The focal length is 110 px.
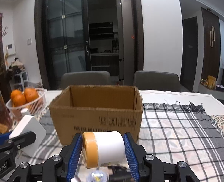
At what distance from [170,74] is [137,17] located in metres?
0.957

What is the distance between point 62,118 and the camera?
0.852 feet

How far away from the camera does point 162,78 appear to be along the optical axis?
77.9 cm

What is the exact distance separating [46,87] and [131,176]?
1917 mm

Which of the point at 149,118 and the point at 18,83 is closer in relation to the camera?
the point at 149,118

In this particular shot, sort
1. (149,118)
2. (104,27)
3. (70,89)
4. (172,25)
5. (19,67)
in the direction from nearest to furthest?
(70,89) < (149,118) < (172,25) < (19,67) < (104,27)

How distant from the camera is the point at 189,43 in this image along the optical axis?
2.480 m

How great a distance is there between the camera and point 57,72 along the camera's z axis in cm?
170.0

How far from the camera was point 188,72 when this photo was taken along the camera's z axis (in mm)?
2755

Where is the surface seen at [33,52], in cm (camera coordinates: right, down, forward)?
(-122.2, -67.2, 145.5)

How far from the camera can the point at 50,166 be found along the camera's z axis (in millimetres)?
56

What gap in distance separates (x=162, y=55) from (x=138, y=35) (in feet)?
1.336

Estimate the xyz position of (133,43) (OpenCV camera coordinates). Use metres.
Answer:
(0.322, -0.717, 1.591)

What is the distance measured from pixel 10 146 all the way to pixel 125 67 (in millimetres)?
1754

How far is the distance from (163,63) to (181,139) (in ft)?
4.364

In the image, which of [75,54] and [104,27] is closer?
[75,54]

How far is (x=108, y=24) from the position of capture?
311.6 cm

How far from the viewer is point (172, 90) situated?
76.2 centimetres

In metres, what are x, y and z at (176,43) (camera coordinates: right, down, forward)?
(0.889, -0.689, 1.317)

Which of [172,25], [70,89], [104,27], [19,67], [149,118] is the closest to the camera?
[70,89]

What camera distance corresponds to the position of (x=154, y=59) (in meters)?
1.440

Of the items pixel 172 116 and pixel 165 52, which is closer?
pixel 172 116

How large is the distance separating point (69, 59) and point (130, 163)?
5.752ft
